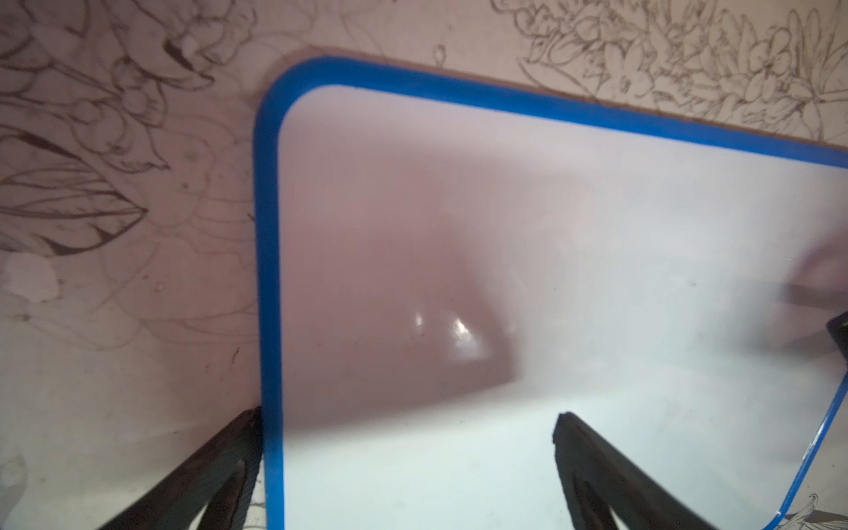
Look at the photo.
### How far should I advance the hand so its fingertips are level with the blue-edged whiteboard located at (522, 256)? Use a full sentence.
The gripper's remaining advance to be level with the blue-edged whiteboard located at (522, 256) is 2.8 cm.

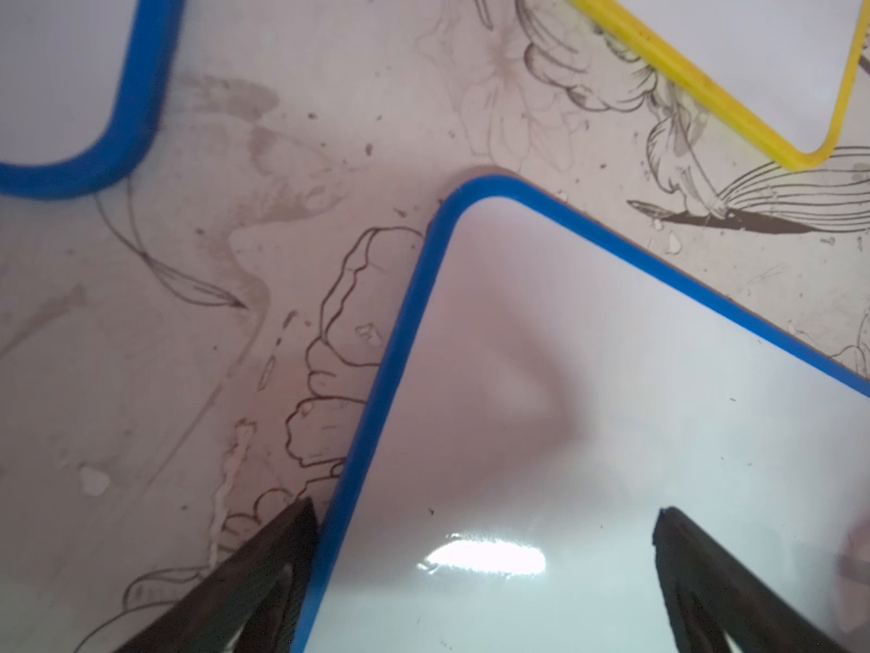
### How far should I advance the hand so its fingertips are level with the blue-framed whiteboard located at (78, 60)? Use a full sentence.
The gripper's remaining advance to be level with the blue-framed whiteboard located at (78, 60) is 2.9 cm.

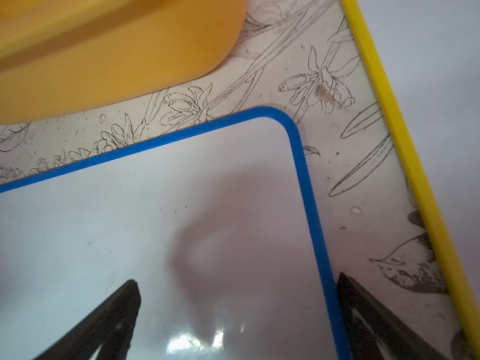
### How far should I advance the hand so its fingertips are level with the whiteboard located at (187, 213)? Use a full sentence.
The gripper's remaining advance to be level with the whiteboard located at (187, 213) is 3.8 cm.

